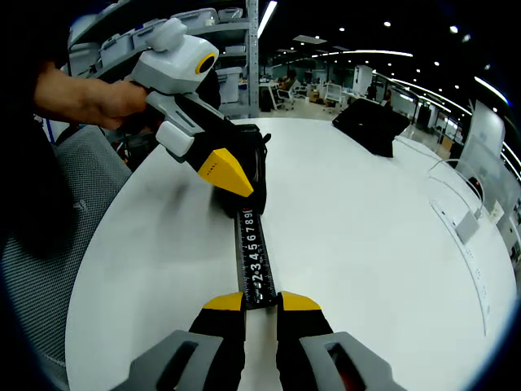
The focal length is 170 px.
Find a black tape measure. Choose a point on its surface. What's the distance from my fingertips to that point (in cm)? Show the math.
Where the fingertips would meet: pixel (267, 286), depth: about 12.5 cm
Black tape measure: pixel (254, 270), depth: about 12.4 cm
Forward = object depth - fingertip depth = 12.4 - 12.5 = -0.1 cm
Right of the fingertips: about -1.0 cm
Down from the fingertips: about -1.4 cm
Total distance = sqrt(forward^2 + right^2 + down^2) = sqrt((-0.1)^2 + (-1.0)^2 + (-1.4)^2) = 1.7 cm
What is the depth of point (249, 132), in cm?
16.4
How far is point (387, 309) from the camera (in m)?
0.107
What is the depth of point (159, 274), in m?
0.136
